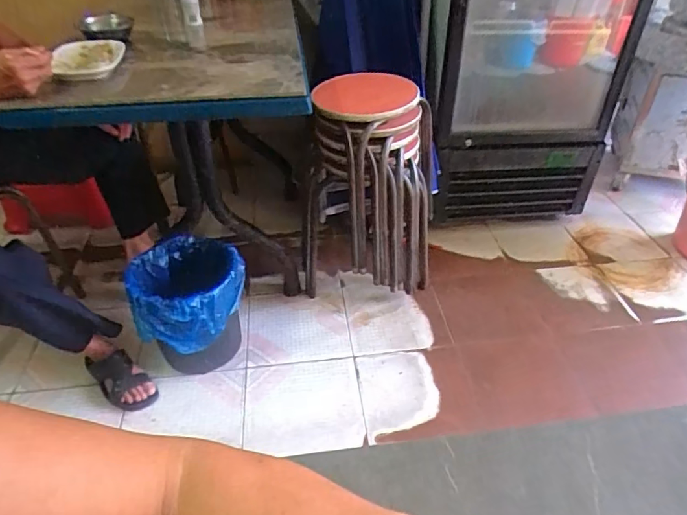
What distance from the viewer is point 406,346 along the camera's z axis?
1.42 metres

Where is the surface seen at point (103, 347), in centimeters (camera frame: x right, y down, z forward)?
(-60.7, 22.9, 128.5)

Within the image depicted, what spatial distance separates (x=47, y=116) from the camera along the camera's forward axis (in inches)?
37.55

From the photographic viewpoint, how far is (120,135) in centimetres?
139.2

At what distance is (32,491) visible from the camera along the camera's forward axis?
0.24 metres

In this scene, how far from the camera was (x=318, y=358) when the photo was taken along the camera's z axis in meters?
1.39

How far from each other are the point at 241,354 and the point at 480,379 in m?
0.67

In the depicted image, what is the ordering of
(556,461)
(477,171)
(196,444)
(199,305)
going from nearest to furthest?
(196,444) → (556,461) → (199,305) → (477,171)

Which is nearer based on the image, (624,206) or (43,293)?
(43,293)

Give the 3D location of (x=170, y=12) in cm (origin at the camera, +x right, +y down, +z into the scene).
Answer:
(-50.7, -72.2, 149.7)

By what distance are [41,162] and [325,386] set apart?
993 mm

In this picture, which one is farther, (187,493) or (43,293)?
(43,293)

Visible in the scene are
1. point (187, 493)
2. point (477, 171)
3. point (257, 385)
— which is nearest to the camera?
point (187, 493)

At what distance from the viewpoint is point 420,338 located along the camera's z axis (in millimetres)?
1433

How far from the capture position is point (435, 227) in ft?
5.96

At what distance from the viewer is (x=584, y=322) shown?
148.2 cm

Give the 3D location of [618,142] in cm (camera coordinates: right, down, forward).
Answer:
(114.5, -47.9, 201.4)

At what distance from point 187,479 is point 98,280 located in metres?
1.52

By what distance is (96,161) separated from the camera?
141.9 centimetres

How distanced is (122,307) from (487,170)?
1.26 metres

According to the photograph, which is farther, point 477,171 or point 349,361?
point 477,171

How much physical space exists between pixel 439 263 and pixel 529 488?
1.32 m

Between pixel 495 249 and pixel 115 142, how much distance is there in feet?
4.11
